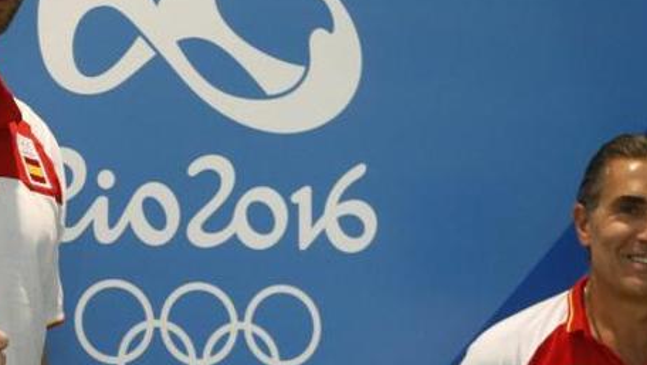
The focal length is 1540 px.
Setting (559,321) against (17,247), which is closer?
(17,247)

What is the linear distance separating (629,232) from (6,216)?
1.29 metres

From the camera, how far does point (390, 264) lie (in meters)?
3.50

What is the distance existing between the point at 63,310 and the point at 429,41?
1.02m

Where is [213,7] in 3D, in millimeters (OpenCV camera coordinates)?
(-250, -396, 3489)

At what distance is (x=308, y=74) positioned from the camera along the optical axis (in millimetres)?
3502

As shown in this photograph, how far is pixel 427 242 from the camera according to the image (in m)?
3.51

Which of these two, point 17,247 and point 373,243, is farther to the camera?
point 373,243

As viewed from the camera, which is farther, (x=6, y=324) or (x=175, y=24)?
(x=175, y=24)

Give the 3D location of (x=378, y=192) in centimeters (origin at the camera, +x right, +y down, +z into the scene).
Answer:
(12, 2, 350)

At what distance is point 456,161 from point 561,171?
0.24 m

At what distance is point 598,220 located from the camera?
324 cm

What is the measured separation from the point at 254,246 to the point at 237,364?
269 mm

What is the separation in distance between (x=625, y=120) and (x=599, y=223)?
1.31 ft

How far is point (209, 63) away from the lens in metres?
3.49

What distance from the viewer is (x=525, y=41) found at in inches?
139

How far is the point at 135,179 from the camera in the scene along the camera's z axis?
3.48 metres

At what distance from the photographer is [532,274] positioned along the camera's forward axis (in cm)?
353

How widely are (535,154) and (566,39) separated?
0.27 meters

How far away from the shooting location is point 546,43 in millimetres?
3527

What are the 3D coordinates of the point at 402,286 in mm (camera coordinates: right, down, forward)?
(179, 236, 3503)
